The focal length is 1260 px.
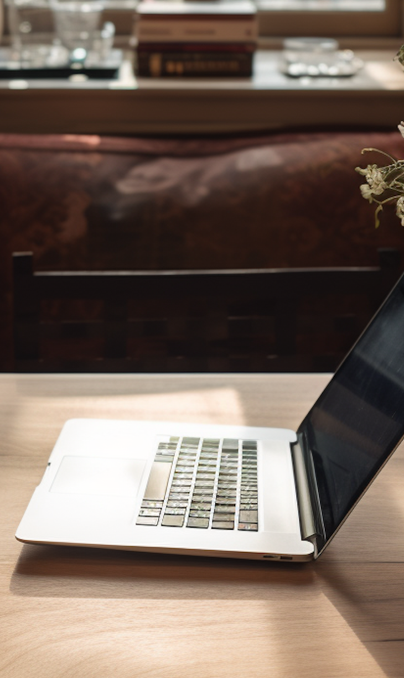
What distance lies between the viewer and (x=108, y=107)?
2.69m

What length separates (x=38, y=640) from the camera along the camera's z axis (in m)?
0.94

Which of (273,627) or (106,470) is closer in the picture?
(273,627)

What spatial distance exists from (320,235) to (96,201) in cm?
45

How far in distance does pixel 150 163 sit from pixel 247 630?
1679 millimetres

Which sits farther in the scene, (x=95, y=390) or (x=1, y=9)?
(x=1, y=9)

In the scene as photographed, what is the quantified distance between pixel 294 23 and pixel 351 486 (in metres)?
2.31

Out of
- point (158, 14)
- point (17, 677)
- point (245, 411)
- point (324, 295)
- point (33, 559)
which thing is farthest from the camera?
point (158, 14)

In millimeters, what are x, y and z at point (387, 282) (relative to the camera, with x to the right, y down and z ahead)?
(257, -78, 1767)

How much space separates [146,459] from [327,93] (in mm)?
1604

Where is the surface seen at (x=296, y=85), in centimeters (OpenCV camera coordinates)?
(20, -54, 270)

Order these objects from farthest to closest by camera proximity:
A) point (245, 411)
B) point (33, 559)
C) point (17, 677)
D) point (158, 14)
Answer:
point (158, 14) > point (245, 411) > point (33, 559) > point (17, 677)

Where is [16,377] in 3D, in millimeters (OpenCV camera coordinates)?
(-234, 49, 1574)

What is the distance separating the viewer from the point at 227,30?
9.12 feet

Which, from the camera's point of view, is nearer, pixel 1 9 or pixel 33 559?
pixel 33 559

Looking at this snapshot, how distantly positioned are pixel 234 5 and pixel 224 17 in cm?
10

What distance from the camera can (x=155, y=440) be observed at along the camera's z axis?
4.29 feet

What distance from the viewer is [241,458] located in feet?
4.16

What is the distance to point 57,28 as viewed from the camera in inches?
114

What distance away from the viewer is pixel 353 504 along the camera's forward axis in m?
1.06

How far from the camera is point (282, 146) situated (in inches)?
101

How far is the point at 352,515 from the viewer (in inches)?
47.1

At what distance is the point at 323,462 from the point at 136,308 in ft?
5.20
